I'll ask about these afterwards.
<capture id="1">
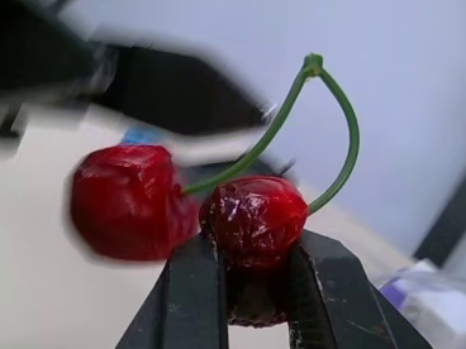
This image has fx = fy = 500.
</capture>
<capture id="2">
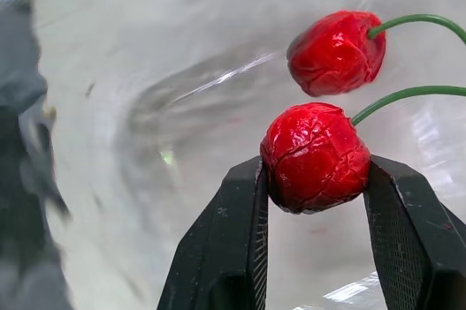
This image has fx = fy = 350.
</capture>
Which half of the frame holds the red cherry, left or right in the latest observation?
right
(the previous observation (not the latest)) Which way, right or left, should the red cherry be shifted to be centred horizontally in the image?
right
